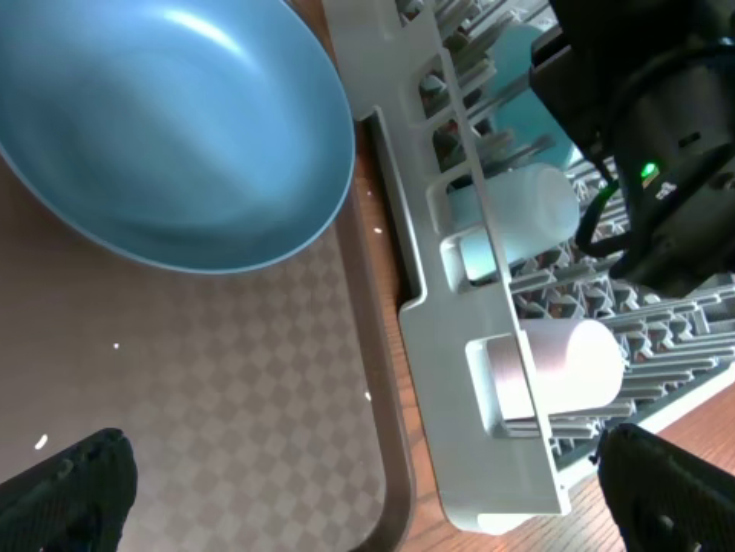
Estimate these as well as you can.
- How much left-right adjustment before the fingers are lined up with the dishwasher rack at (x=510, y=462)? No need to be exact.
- Right: 9 cm
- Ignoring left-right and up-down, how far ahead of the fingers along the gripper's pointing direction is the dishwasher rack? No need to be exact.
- ~16 cm
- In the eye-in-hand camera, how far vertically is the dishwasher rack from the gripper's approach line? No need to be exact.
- Down: 17 cm
